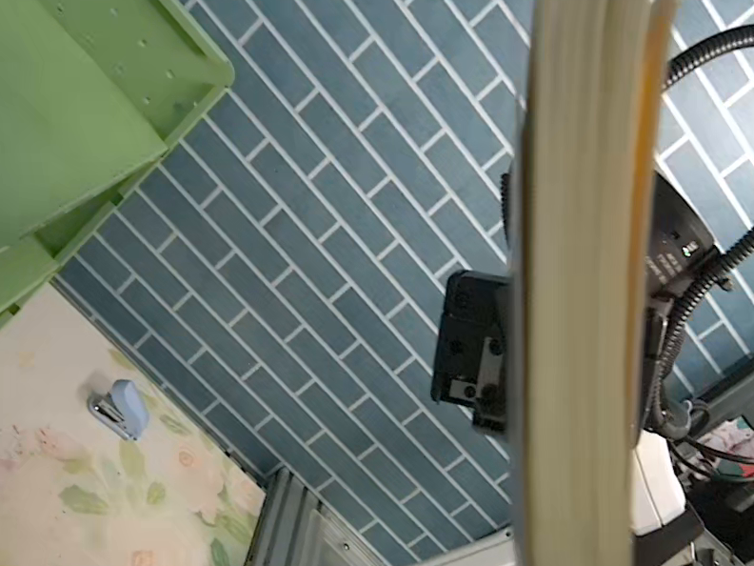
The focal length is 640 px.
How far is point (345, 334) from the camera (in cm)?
83.9
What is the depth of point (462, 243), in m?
0.791
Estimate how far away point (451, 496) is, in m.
0.921
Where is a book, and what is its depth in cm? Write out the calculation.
Location: (583, 179)
Edge pixels: (513, 346), (640, 356)
Apparent span = √((640 - 513)² + (356 - 346)²) = 127 px
Actual span ≈ 1.7 cm
Distance from the camera = focal length · actual span / apparent span = 640 · 1.7 / 127 = 8.6 cm
